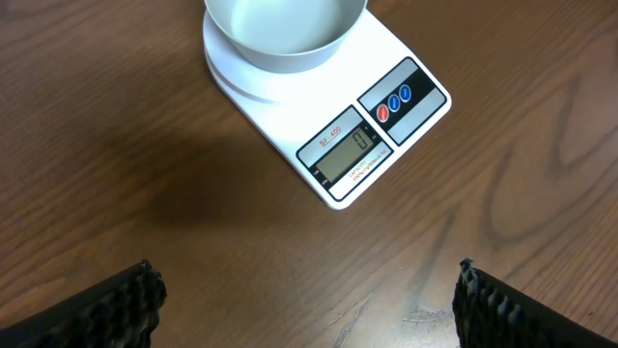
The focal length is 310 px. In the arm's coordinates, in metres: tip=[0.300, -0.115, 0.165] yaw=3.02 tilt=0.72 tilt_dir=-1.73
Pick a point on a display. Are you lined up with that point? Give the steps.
Display: at (357, 144)
Spot straight below the gripper: (302, 267)
Gap right in the picture ~ 0.046 m
Gap up in the picture ~ 0.102 m
Picture right, in the arm's axes = (cos(yaw), sin(yaw)) = (cos(3.02), sin(3.02)) = (-0.993, 0.121)
Picture up, in the arm's axes = (-sin(yaw), cos(yaw)) = (-0.121, -0.993)
Move = gap right * picture right + gap up * picture up = 0.046 * (-0.993, 0.121) + 0.102 * (-0.121, -0.993) = (-0.058, -0.096) m
Target = tip + move = (0.300, -0.115) + (-0.058, -0.096) = (0.242, -0.211) m
Length of the move = sqrt((-0.058)**2 + (-0.096)**2) = 0.112 m
Lined up (within 0.02 m)? 0.112 >= 0.02, so no
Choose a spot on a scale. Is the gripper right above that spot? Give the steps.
Scale: at (342, 114)
Spot straight below the gripper: (302, 267)
Gap right in the picture ~ 0.033 m
Gap up in the picture ~ 0.128 m
Picture right, in the arm's axes = (cos(yaw), sin(yaw)) = (cos(3.02), sin(3.02)) = (-0.993, 0.121)
Picture up, in the arm's axes = (-sin(yaw), cos(yaw)) = (-0.121, -0.993)
Move = gap right * picture right + gap up * picture up = 0.033 * (-0.993, 0.121) + 0.128 * (-0.121, -0.993) = (-0.048, -0.123) m
Target = tip + move = (0.300, -0.115) + (-0.048, -0.123) = (0.252, -0.238) m
Length of the move = sqrt((-0.048)**2 + (-0.123)**2) = 0.132 m
Lined up (within 0.02 m)? 0.132 >= 0.02, so no
